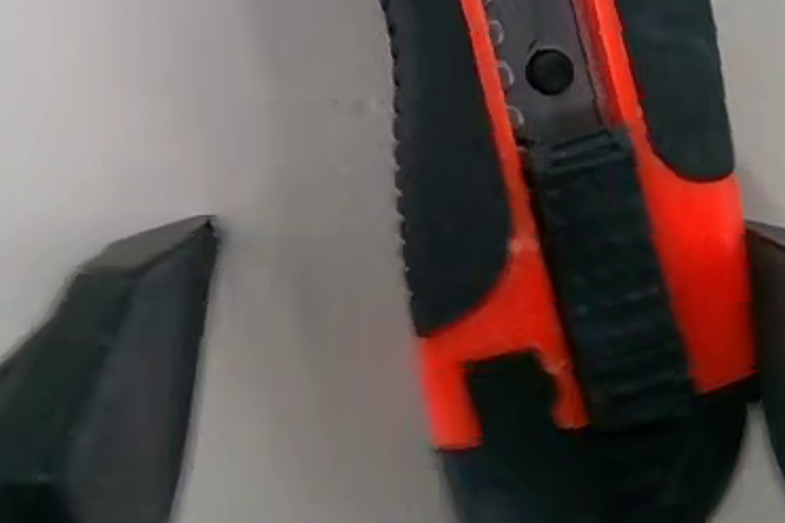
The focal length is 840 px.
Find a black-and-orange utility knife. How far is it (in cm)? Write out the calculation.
Pixel: (570, 211)
Edge pixels: (398, 151), (723, 102)
Span in pixels = √((723 − 398)² + (151 − 102)²) = 329 px
Real span ≈ 3.6 cm
Depth = focal length × real span ÷ span in pixels = 840 × 3.6 ÷ 329 = 9.2 cm
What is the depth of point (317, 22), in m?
0.102
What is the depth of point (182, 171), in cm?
10.3
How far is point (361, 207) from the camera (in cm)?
10.3
